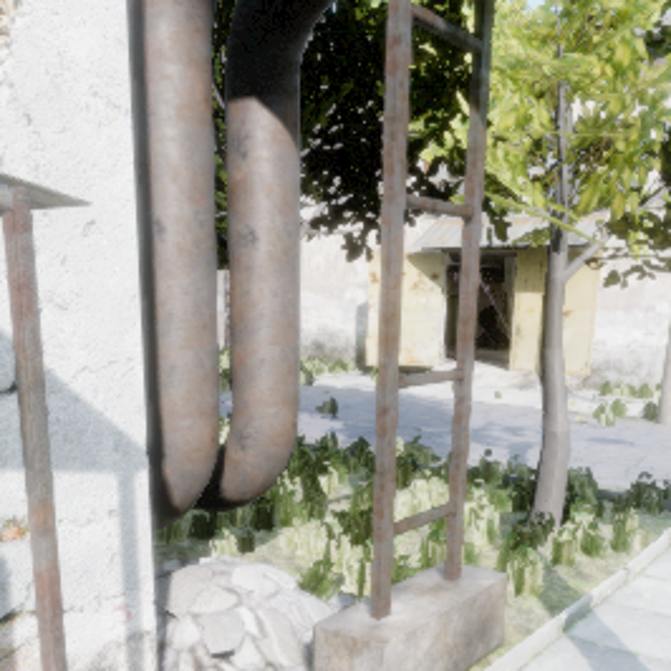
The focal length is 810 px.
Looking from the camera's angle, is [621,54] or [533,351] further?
[533,351]

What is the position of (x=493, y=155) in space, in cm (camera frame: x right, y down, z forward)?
(155, -164, 843)

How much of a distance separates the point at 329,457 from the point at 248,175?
6.55m

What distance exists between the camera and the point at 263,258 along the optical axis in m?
6.78

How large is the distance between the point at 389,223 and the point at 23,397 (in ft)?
9.13

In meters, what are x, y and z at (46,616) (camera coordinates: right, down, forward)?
(-1.06, 1.04, 2.84)

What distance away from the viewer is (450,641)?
5.44 meters

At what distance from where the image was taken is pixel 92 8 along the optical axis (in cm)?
490

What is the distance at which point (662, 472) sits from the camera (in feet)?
43.0

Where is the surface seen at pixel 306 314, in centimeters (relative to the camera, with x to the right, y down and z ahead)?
(-112, -52, 3346)

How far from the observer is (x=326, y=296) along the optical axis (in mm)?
32819

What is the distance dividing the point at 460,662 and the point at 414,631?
0.82 metres

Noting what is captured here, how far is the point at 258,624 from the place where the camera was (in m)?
5.86

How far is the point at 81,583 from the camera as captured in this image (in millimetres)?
4764

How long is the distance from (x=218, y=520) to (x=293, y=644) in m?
3.59

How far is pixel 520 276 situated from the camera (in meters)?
27.8

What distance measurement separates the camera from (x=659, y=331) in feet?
82.0

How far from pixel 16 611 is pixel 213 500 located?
2886mm

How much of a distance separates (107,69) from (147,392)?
2.20 meters
